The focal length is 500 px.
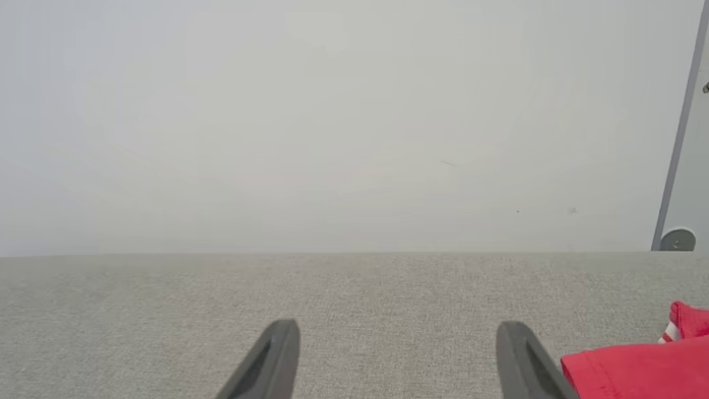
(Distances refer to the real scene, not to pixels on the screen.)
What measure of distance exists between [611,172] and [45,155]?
0.745 m

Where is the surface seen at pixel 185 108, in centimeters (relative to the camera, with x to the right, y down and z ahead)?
(-20.8, -11.2, 64.4)

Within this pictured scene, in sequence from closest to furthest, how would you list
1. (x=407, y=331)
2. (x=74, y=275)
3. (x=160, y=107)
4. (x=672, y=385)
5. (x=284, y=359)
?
1. (x=284, y=359)
2. (x=672, y=385)
3. (x=407, y=331)
4. (x=74, y=275)
5. (x=160, y=107)

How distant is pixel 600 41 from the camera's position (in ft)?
1.685

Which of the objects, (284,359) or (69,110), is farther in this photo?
(69,110)

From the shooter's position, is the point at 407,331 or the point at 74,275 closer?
the point at 407,331

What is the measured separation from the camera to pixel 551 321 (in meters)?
0.325

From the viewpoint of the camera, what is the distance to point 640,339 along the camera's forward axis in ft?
0.985

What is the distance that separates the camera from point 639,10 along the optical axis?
0.495 m

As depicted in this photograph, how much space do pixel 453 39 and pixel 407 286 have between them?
0.966 ft

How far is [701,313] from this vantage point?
0.279 metres

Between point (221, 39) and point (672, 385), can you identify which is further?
point (221, 39)

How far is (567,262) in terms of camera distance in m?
0.400

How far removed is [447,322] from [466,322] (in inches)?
0.52

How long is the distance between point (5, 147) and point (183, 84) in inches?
11.98

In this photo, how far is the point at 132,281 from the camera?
0.451 m

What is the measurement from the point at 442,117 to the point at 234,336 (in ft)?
1.165

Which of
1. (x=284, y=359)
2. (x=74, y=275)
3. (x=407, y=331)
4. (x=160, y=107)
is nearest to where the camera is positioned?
(x=284, y=359)

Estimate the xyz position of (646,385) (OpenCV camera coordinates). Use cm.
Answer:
(14.8, 9.3, 23.3)

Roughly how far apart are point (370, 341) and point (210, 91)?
0.418 metres

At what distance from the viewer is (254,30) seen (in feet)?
1.921

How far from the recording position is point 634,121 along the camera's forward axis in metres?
0.539

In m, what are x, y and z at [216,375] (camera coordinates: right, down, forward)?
(-0.087, 0.112, 0.314)
